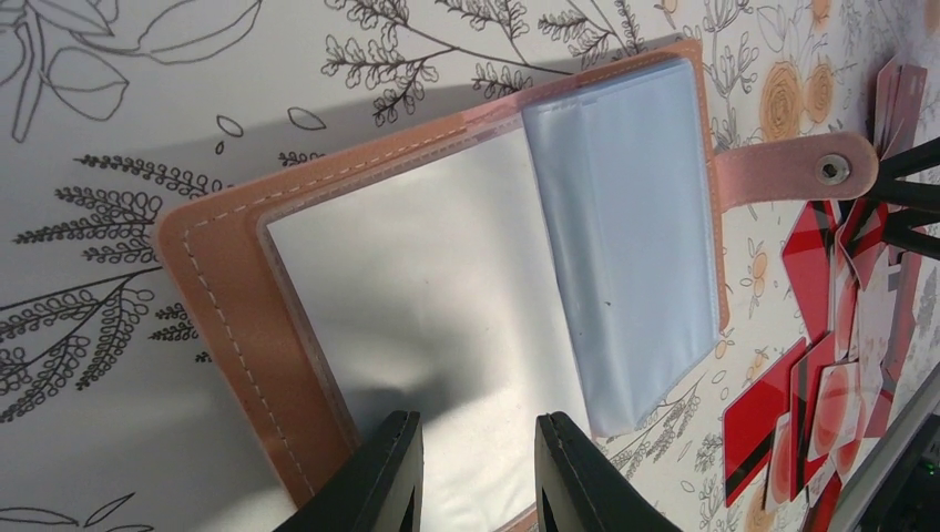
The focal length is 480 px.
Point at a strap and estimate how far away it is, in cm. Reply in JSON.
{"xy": [782, 171], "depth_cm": 15.9}
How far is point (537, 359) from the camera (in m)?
0.123
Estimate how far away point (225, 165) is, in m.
0.081
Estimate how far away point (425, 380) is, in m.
0.104
